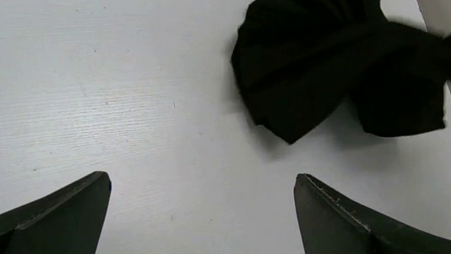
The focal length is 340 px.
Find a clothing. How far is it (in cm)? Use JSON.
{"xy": [314, 61], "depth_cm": 45.8}
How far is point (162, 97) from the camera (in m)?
0.459
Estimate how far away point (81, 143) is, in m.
0.408
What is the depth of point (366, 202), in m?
0.554
